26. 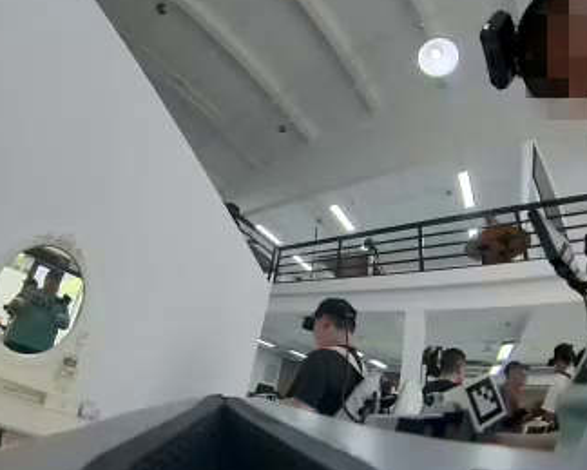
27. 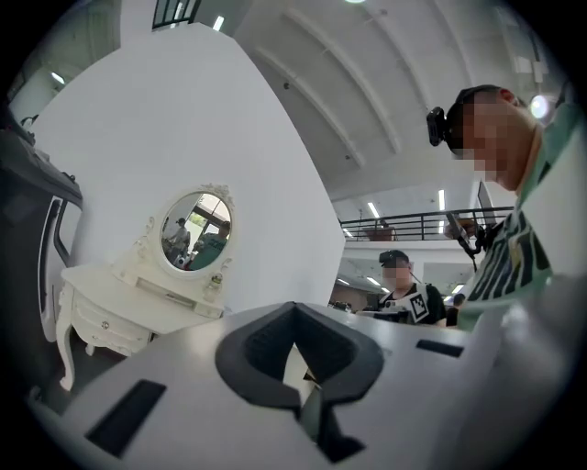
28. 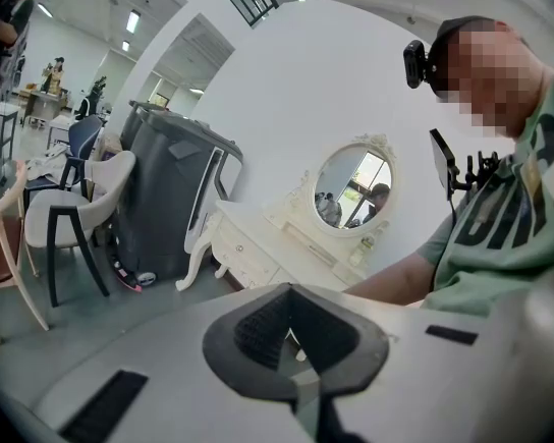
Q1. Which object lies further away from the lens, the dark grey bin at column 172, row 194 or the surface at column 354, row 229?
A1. the surface at column 354, row 229

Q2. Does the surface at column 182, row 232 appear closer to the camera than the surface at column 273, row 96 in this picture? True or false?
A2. true

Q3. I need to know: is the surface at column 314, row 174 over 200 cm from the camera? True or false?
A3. false

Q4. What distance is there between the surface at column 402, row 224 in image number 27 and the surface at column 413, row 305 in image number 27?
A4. ~457 cm

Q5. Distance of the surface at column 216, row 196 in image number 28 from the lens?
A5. ~99 cm

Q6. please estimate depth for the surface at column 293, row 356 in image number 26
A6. ~615 cm

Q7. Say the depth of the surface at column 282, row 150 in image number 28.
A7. ~108 cm

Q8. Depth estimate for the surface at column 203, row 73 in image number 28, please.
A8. ~303 cm

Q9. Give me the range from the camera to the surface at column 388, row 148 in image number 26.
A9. ~556 cm

